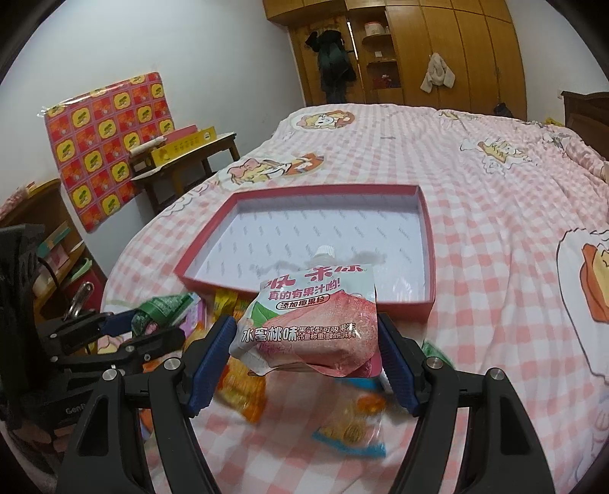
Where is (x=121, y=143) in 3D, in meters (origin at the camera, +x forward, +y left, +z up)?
(0.948, 1.090, 0.663)

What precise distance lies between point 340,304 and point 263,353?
0.042 m

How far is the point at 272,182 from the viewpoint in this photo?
43.4 cm

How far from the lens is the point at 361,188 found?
0.961 feet

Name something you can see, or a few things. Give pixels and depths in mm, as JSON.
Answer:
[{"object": "wooden side table", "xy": [183, 160], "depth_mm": 1044}, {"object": "pink peach jelly pouch", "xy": [308, 315], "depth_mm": 104}, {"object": "green packet", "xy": [160, 308], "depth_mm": 147}]

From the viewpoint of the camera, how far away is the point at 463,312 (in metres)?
0.170

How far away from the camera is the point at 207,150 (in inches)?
46.89

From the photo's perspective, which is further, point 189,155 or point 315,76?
point 315,76

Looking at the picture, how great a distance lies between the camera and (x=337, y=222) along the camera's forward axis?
0.964 feet

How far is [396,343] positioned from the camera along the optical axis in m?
0.085

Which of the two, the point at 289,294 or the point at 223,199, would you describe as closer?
the point at 289,294

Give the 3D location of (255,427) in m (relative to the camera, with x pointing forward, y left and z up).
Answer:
(0.142, 0.038, -0.133)

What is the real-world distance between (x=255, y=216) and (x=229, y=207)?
45 mm

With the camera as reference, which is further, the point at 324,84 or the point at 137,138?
the point at 324,84

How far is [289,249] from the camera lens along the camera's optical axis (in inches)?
10.99

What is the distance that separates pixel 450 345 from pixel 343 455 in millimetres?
118

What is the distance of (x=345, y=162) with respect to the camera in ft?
1.559

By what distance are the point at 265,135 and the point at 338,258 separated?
8.059 ft
